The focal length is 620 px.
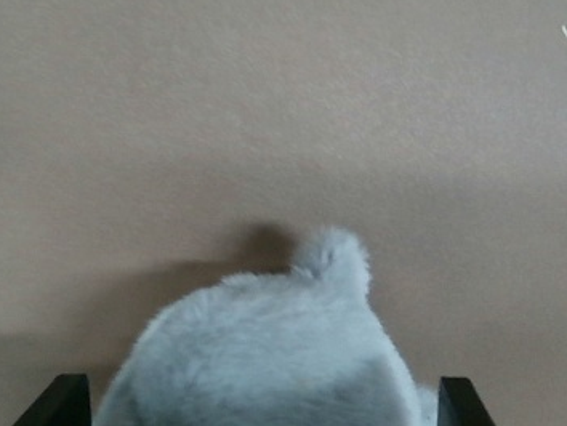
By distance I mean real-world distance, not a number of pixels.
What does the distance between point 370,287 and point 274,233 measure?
0.041m

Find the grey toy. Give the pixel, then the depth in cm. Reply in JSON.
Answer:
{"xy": [258, 349], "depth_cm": 15.1}

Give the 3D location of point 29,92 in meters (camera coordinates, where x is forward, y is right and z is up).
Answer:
(0.170, -0.069, 0.033)

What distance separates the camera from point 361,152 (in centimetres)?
20.6

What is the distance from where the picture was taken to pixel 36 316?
179 mm

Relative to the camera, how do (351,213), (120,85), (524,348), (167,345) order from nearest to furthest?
(167,345)
(120,85)
(351,213)
(524,348)

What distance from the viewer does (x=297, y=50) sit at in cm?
19.3

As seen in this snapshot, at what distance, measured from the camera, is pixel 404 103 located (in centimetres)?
20.9

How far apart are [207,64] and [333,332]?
87 mm

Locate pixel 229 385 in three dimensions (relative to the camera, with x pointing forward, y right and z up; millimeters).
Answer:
(147, -12, -40)

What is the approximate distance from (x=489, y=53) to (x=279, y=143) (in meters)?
0.086

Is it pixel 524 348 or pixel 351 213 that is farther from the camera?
pixel 524 348

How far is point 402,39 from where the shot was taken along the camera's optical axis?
20.5cm

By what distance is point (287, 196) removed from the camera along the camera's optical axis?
0.199 m

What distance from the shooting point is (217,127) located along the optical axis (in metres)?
0.188

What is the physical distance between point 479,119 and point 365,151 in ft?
0.154

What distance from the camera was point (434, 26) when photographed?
0.683 ft

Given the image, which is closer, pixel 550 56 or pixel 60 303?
pixel 60 303
